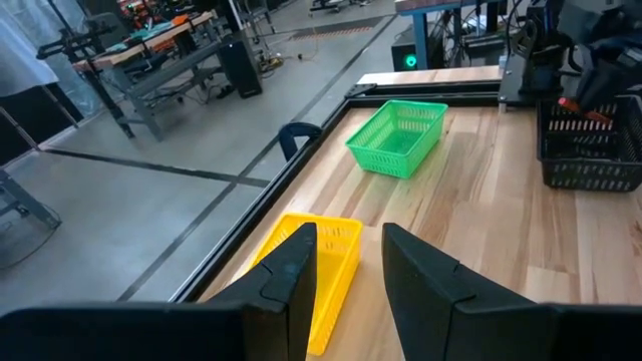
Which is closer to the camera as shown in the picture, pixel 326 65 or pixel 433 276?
pixel 433 276

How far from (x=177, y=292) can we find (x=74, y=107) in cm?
501.3

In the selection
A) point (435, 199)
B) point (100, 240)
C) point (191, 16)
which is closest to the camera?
point (435, 199)

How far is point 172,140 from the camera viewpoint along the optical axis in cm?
323.2

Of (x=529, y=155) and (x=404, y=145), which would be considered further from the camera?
(x=404, y=145)

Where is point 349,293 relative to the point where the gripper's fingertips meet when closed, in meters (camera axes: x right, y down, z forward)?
(0.021, 0.109, 0.267)

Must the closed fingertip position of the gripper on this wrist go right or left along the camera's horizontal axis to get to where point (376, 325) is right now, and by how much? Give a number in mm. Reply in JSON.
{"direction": "right", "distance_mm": 46}

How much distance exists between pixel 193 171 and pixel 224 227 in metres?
0.876

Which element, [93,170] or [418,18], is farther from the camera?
[93,170]

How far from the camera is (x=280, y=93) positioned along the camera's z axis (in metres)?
3.434

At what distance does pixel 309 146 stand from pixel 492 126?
1.068ft

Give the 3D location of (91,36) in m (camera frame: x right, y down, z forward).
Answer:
(-2.174, -1.378, 3.020)

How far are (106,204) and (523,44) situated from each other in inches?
114.63

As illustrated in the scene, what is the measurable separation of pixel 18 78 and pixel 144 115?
1833 mm

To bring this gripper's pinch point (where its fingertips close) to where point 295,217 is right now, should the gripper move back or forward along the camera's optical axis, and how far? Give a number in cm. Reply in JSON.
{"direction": "forward", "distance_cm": 30.8}

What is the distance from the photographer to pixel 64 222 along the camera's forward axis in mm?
2518

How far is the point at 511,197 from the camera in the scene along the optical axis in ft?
1.384

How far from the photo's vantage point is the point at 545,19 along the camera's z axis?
1.547 feet

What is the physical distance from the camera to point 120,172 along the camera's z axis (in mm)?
2944

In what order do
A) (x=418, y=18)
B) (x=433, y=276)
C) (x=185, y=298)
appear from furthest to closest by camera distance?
(x=418, y=18), (x=185, y=298), (x=433, y=276)

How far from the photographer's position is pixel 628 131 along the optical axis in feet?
1.392

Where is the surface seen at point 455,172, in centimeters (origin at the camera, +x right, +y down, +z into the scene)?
(19.8, -1.5, 48.4)

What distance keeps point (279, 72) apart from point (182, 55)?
1099 millimetres

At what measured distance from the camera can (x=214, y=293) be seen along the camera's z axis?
429 mm

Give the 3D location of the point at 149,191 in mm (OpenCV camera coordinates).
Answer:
(-1364, 62, 2548)

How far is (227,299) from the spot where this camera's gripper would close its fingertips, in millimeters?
58

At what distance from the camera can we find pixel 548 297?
0.313 meters
